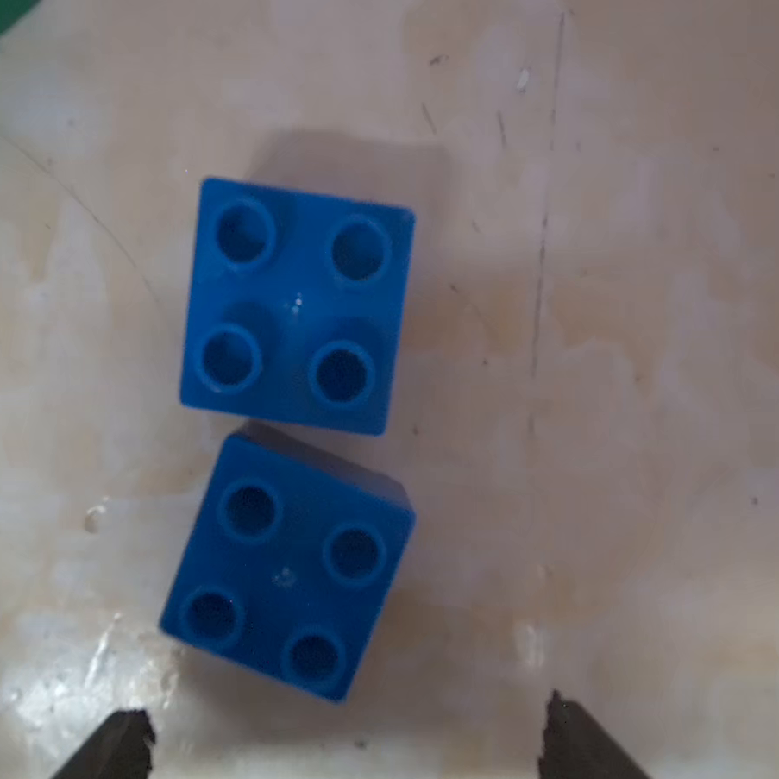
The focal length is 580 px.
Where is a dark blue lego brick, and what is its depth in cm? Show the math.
Position in the image: (301, 262)
Edges: (189, 291), (400, 321)
Size in pixels = sqrt((400 - 189)**2 + (321 - 291)**2) = 213 px
Physical size ~ 3.2 cm
Depth = focal length * physical size / size in pixels = 580 * 3.2 / 213 = 8.7 cm
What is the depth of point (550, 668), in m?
0.112
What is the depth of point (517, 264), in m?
0.106
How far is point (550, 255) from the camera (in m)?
0.106
